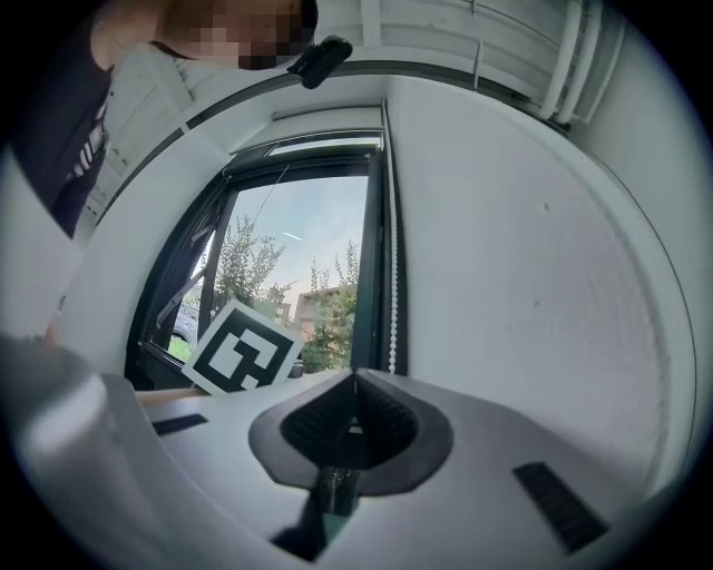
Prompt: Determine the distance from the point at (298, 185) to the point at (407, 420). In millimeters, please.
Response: 736 mm

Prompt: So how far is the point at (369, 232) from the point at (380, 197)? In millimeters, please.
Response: 122 mm

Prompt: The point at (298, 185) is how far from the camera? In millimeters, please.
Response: 578 mm

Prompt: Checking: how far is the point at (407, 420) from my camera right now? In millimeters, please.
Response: 60 mm

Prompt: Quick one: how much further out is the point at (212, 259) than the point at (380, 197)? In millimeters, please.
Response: 153 mm

